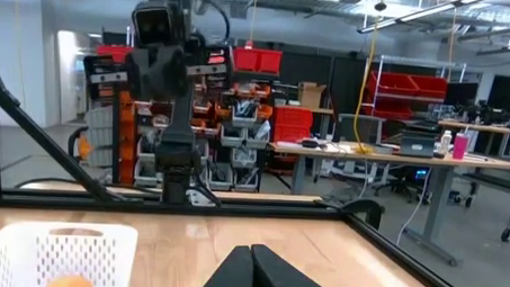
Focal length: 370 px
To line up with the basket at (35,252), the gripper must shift left.
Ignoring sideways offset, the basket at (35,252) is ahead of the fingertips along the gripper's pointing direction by 0.281 m.
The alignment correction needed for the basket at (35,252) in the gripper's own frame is 0.220 m to the left and 0.156 m down.
